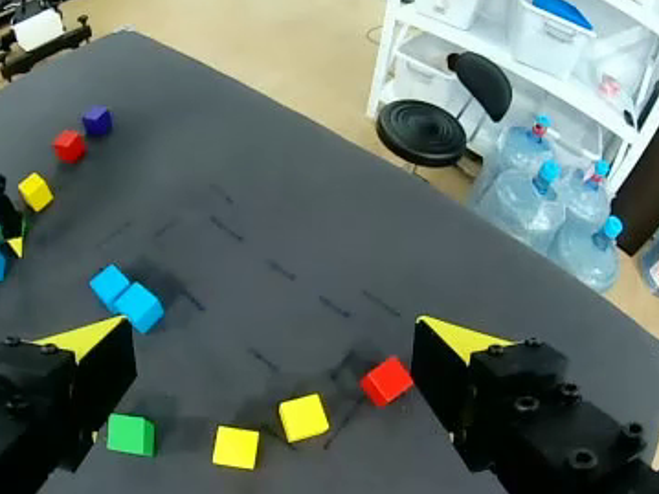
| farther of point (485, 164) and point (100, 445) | point (485, 164) |
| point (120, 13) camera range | 222.1 centimetres |
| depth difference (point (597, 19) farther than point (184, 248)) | 75.8 centimetres |
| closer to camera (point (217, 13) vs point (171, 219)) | point (171, 219) |
